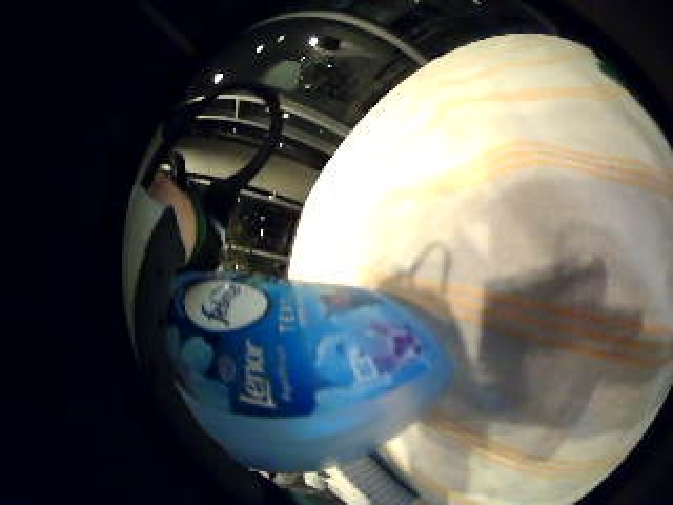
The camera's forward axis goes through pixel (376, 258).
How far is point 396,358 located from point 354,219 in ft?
0.556

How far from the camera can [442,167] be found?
3.90 inches

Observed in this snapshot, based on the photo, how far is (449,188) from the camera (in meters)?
0.093

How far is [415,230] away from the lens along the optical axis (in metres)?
0.110

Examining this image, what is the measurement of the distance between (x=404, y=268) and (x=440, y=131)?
119mm

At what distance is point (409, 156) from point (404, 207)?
0.187 feet

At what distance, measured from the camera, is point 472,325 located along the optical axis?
0.222 ft

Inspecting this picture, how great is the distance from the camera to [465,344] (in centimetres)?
6.7

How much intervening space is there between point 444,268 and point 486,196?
0.047m

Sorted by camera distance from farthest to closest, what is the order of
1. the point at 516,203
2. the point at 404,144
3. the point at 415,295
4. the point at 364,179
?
the point at 364,179
the point at 404,144
the point at 415,295
the point at 516,203

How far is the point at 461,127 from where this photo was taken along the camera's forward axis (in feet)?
0.287

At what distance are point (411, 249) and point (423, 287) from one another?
0.028 m

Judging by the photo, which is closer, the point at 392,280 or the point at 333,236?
the point at 392,280

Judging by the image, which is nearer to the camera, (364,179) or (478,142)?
(478,142)

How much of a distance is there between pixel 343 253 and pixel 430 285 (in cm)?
13.2

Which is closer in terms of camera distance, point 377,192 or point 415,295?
point 415,295

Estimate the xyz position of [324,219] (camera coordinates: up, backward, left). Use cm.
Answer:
(8.0, -32.1, 10.8)

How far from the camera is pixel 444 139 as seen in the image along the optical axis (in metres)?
0.100

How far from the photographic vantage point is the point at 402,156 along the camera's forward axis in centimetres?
14.2

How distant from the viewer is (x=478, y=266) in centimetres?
7.1

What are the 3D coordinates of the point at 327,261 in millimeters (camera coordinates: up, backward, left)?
(-6, -247, 78)

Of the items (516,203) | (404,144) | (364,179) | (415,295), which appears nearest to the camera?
(516,203)

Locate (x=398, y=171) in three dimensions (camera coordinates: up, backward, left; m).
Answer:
(0.084, -0.143, -0.022)
